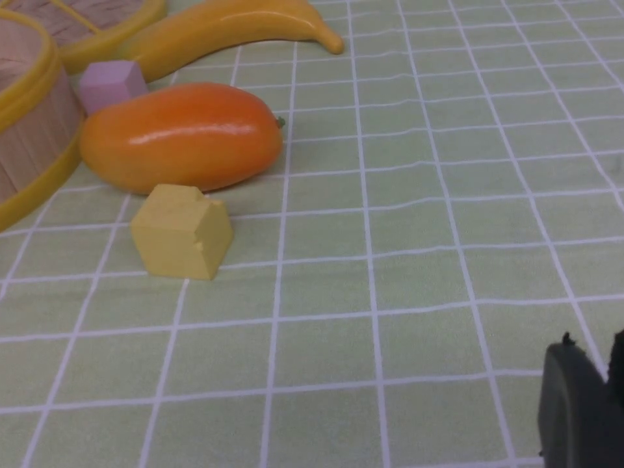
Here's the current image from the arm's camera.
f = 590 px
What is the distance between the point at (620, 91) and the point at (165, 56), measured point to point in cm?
Approximately 34.4 cm.

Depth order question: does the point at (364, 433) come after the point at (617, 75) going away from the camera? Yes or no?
No.

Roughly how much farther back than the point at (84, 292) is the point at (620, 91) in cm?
Approximately 8.7 cm.

